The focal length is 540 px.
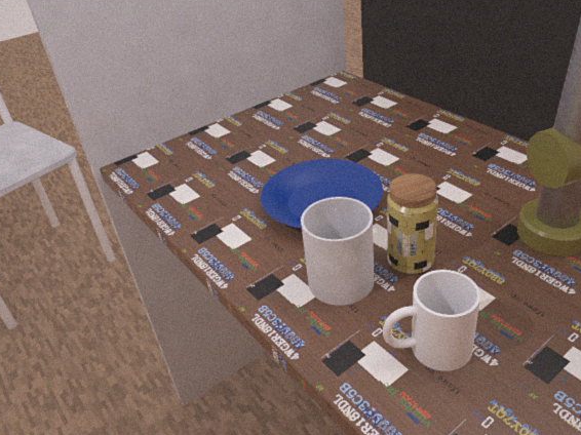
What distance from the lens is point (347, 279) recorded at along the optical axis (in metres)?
0.66

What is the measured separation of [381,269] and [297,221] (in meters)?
0.16

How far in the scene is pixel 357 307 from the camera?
0.68 meters

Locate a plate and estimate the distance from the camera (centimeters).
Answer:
(317, 186), 90.3 centimeters

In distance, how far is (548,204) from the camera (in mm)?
696

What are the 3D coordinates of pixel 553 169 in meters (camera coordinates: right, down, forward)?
(0.326, -0.059, 0.649)

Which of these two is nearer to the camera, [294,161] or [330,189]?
[330,189]

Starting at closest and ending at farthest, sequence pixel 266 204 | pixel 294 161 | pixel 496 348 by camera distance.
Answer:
pixel 496 348
pixel 266 204
pixel 294 161

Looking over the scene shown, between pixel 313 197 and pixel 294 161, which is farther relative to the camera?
pixel 294 161

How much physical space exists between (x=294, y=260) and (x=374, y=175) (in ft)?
0.70

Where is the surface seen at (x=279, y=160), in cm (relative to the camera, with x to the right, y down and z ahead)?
(-1.9, -10.5, 99.0)

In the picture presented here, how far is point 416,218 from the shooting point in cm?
65.5

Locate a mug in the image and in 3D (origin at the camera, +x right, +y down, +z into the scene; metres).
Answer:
[436,330], at (0.153, 0.119, 0.559)

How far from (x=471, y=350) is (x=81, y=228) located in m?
1.91

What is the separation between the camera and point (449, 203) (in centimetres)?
83.2

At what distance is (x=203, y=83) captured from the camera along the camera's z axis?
1.09 metres

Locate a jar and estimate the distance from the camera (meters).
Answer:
[412, 223], 0.660 meters

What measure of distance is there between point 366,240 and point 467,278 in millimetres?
126

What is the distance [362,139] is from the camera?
102.1 cm

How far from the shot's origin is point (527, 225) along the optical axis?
0.72 meters
